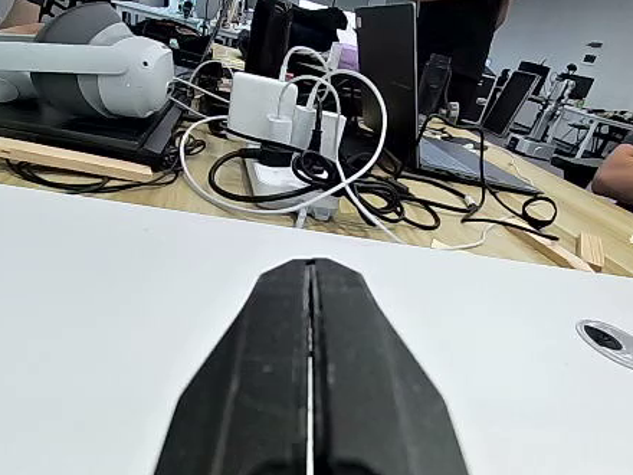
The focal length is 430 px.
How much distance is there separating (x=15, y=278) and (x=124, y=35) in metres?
0.34

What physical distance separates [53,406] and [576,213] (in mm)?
840

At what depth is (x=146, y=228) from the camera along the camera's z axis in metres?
0.34

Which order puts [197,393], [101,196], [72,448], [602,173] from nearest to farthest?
[197,393] → [72,448] → [101,196] → [602,173]

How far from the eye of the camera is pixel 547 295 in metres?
0.41

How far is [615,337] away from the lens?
1.183 ft

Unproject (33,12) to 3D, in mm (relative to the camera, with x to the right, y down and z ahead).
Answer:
(-636, -505, 1001)

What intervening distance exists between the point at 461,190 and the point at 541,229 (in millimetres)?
139

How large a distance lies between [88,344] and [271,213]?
0.793ft

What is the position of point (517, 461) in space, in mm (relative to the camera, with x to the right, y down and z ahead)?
(101, 113, 216)

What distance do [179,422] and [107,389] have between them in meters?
0.17

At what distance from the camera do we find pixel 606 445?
9.54 inches

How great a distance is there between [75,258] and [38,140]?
0.22 m

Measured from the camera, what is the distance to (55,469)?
6.30 inches

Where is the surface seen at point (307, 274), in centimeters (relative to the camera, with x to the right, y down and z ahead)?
(-0.2, 0.7, 8.6)

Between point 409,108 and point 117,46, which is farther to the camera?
point 409,108

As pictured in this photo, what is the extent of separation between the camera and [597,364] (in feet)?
1.04

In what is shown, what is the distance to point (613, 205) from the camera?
0.93 metres

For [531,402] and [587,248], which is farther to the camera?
[587,248]

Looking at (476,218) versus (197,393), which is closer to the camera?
(197,393)

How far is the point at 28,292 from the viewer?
0.807 feet

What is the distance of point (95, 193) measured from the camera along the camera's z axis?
1.315 feet

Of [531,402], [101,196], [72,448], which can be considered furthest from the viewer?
[101,196]
